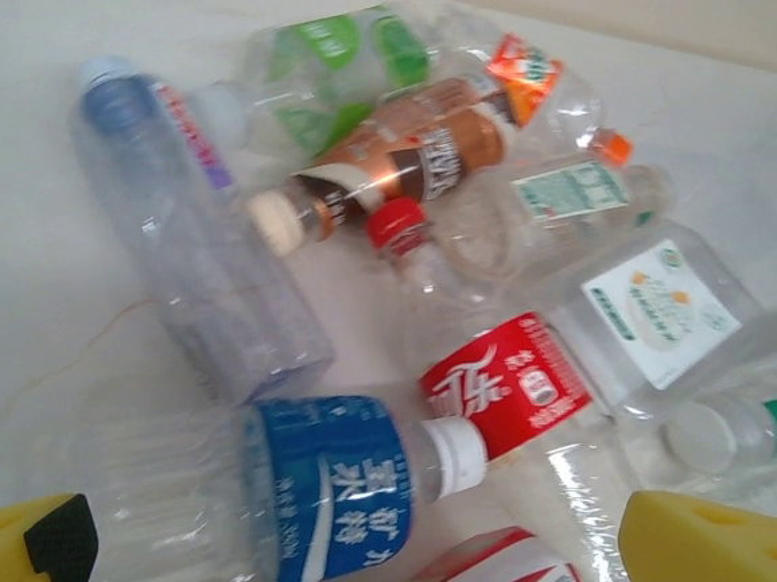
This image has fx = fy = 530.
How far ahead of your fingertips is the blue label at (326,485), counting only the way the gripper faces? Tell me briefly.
Looks like 58 mm.
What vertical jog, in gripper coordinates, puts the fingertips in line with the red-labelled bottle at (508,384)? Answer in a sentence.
It's 42 mm down.
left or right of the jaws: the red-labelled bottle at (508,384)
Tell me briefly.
Looks like right.
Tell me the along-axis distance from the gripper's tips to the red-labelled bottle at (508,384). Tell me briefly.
Something like 111 mm.
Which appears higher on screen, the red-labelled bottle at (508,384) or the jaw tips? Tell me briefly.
In the picture, the red-labelled bottle at (508,384) appears higher than the jaw tips.
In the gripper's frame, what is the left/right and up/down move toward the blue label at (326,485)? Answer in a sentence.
It's 8 mm left and 46 mm down.
